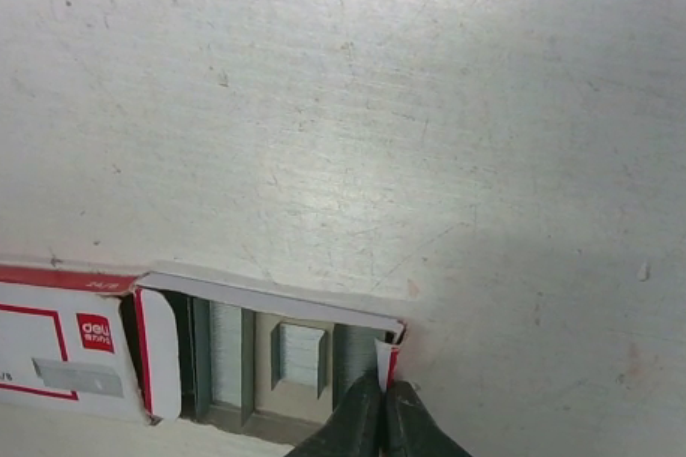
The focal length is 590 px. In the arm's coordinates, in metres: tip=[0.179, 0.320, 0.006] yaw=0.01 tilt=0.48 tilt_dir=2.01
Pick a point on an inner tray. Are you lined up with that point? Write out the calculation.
Inner tray: pixel (270, 369)
Where the gripper would land: (384, 387)
Gap right in the picture ~ -0.028 m
Gap up in the picture ~ 0.004 m
Picture right, in the arm's axes = (cos(yaw), sin(yaw)) = (cos(0.01), sin(0.01)) = (1.000, 0.010)
Picture up, in the arm's axes = (-sin(yaw), cos(yaw)) = (-0.010, 1.000)
Move = gap right * picture right + gap up * picture up = -0.028 * (1.000, 0.010) + 0.004 * (-0.010, 1.000) = (-0.028, 0.004) m
New position = tip + move = (0.179, 0.320) + (-0.028, 0.004) = (0.151, 0.324) m
Distance to move = sqrt((-0.028)**2 + 0.004**2) = 0.028 m
Lined up (within 0.02 m)? 0.028 >= 0.02, so no
